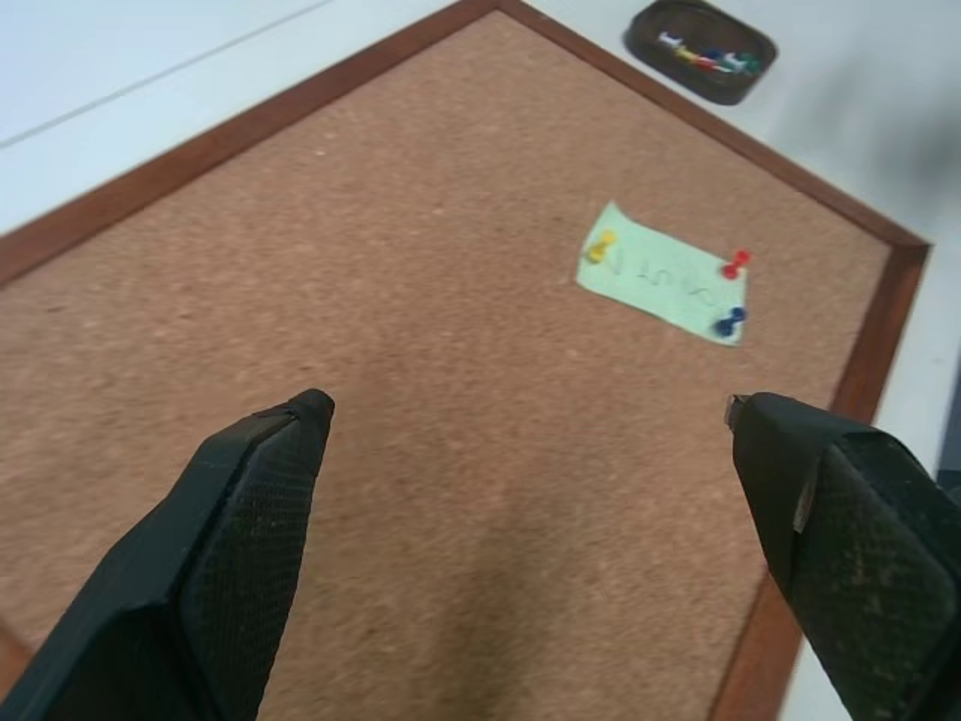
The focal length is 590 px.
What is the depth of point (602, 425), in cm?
21.6
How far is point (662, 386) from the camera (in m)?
0.231
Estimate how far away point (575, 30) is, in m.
0.378
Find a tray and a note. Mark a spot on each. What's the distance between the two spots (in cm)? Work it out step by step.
Tray: at (700, 48), depth ≈ 37.2 cm
Note: at (662, 275), depth ≈ 26.1 cm
Difference across the image ≈ 17.2 cm
Depth difference = 37.2 − 26.1 = 11.1 cm
Distance = √(difference across the image² + depth difference²) = √(17.2² + 11.1²) = 20.5 cm
